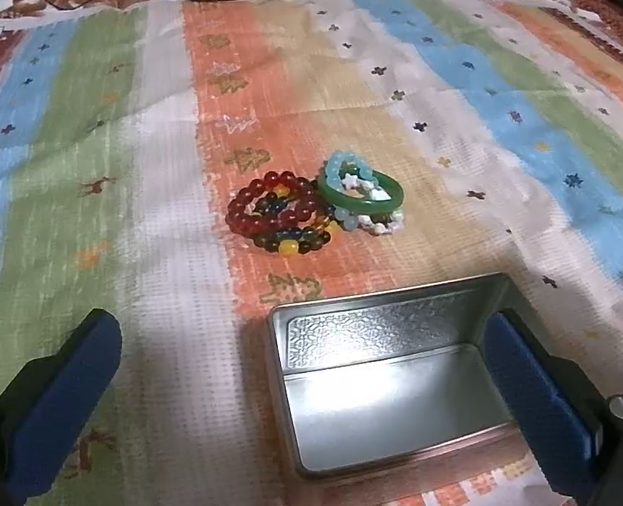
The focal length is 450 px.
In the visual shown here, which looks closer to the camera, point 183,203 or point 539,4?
point 183,203

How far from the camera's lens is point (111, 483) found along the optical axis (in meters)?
0.194

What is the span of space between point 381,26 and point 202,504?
2.203 ft

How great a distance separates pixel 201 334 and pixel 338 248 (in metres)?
0.125

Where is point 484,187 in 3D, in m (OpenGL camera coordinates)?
(0.163, 0.059, -0.394)

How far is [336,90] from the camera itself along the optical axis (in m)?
0.487

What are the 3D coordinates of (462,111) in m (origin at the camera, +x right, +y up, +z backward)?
(0.174, 0.157, -0.469)

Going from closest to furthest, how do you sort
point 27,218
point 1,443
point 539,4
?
point 1,443, point 27,218, point 539,4

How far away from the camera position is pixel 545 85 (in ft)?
1.820

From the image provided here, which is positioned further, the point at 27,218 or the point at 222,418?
the point at 27,218

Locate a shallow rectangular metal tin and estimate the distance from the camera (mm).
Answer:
(389, 387), 260 mm

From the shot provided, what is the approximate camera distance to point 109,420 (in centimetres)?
22.0

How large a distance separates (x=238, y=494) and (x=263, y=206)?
22.3 cm

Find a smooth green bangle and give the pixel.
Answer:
[360,195]

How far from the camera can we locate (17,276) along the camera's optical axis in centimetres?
28.6

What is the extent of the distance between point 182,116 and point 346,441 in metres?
0.351

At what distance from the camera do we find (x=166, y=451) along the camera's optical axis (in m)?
0.215

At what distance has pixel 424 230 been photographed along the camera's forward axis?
1.166 feet

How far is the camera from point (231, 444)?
0.226m

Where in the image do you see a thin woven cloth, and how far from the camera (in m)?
[64, 177], 0.361 m
